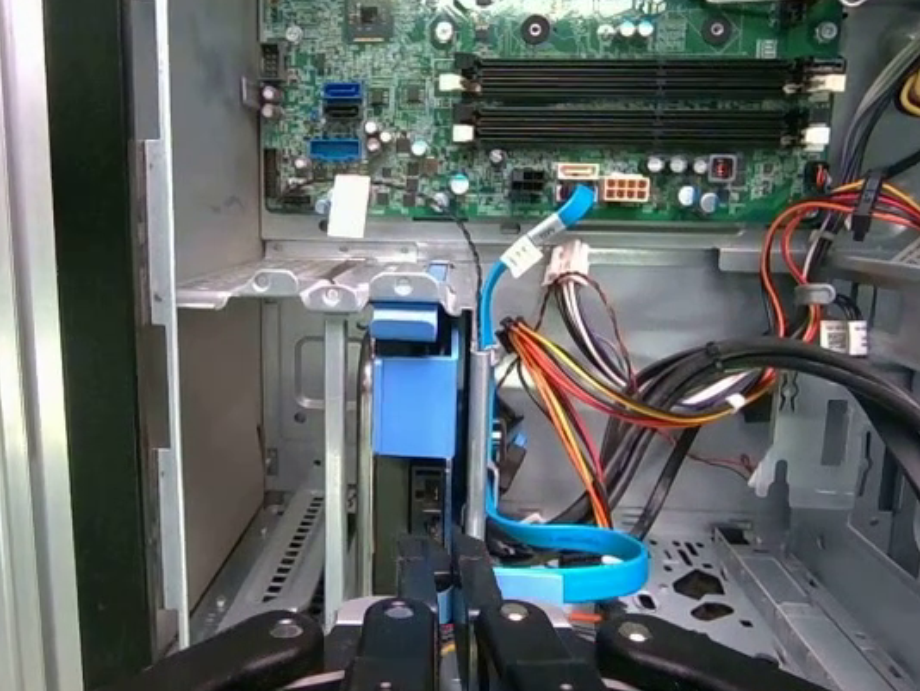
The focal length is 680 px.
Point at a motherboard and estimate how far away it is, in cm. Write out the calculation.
Pixel: (486, 47)
Endpoints: (262, 50), (838, 50)
Size in pixels = 838 − 262 = 576 px
Real size ≈ 24.1 cm
Distance = focal length × real size / size in pixels = 680 × 24.1 / 576 = 28.5 cm
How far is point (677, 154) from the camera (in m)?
0.29
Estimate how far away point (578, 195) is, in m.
0.25
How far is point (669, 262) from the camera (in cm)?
30.8
